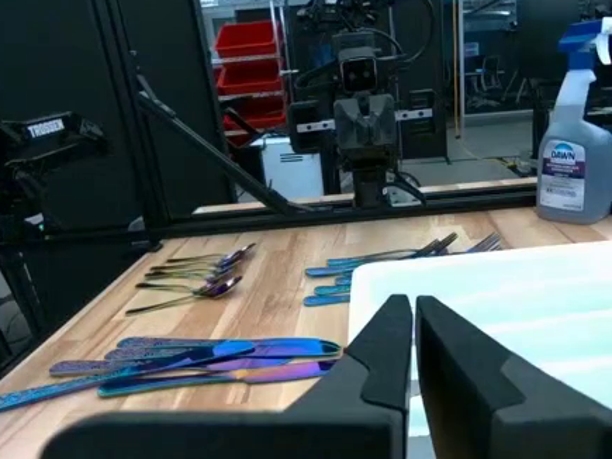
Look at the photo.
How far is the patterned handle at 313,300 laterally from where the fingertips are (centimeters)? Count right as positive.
-7.3
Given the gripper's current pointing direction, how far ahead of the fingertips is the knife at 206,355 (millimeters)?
264
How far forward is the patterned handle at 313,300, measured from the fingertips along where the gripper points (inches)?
14.3
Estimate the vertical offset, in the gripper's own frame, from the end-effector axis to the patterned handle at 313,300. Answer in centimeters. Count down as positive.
19.8
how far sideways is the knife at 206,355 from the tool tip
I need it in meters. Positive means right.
-0.163
